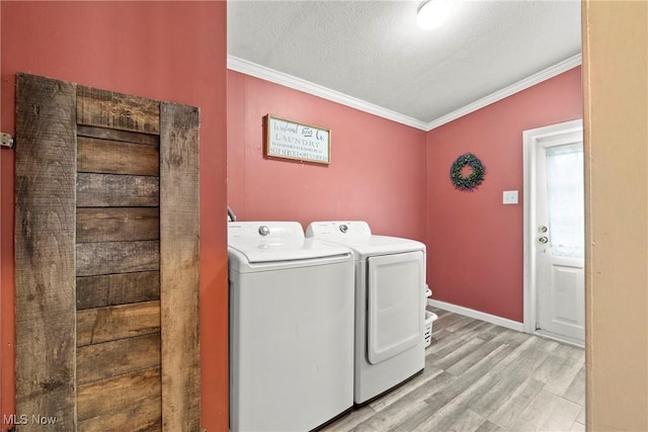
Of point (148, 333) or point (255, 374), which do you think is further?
point (255, 374)

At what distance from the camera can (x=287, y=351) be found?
1332mm

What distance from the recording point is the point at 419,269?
1891 millimetres

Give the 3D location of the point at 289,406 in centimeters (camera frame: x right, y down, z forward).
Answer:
(-17, 91, 135)

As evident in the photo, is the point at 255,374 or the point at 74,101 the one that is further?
the point at 255,374

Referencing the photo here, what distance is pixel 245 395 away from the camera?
1.25m

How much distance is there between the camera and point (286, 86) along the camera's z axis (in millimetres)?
2314

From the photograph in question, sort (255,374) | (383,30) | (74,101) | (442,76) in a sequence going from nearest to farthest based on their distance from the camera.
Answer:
1. (74,101)
2. (255,374)
3. (383,30)
4. (442,76)

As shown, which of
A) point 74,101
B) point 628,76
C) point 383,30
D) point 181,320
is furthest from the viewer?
point 383,30

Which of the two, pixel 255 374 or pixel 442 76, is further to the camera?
pixel 442 76

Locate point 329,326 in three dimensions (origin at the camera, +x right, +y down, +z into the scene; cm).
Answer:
(3, 57, 146)

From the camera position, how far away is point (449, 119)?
10.6 feet

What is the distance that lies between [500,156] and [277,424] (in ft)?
9.58

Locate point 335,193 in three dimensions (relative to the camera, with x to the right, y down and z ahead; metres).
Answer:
(0.11, -0.21, 2.62)

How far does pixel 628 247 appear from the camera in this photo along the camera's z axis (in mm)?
377

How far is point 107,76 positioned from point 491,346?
9.89ft

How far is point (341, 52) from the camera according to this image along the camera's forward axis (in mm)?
2018

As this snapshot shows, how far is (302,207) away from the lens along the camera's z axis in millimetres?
2414

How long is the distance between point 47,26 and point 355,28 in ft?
5.04

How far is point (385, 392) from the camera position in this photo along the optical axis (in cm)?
174

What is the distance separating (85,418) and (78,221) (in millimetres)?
650

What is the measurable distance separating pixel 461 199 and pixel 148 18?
3.05 metres

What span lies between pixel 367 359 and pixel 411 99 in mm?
2388
